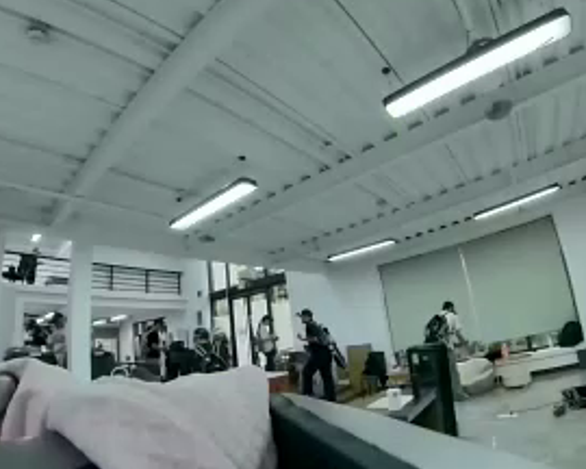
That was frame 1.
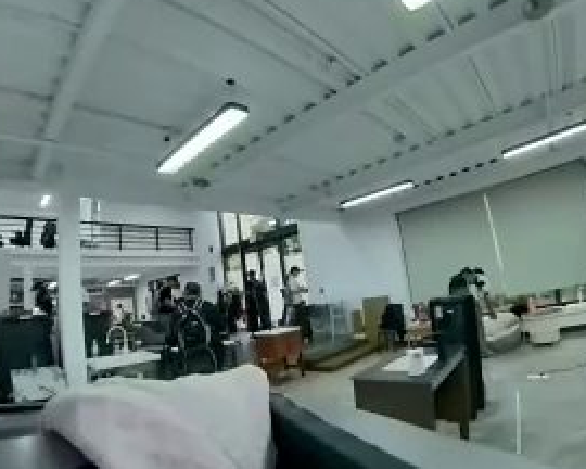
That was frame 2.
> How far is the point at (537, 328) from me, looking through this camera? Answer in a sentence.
The distance between the lens and the point at (537, 328) is 4.26 m.
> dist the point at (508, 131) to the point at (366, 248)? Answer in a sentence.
distance from the point at (508, 131) to the point at (366, 248) is roughly 2.98 m
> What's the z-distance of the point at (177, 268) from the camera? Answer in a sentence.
In camera coordinates, the point at (177, 268) has a depth of 4.72 m.
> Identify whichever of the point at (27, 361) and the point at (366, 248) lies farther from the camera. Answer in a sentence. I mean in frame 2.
Between the point at (27, 361) and the point at (366, 248), the more distant from the lens is the point at (366, 248).
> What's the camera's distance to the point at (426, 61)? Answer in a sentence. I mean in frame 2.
The point at (426, 61) lies at roughly 2.15 m from the camera.
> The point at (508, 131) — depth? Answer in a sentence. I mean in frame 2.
Looking through the camera, the point at (508, 131) is about 3.40 m away.
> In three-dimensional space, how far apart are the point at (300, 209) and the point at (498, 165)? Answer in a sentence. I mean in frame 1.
The point at (498, 165) lies at a distance from the point at (300, 209) of about 2.56 m.
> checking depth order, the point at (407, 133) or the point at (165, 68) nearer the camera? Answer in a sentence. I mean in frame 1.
Between the point at (407, 133) and the point at (165, 68), the one that comes first in depth is the point at (165, 68).
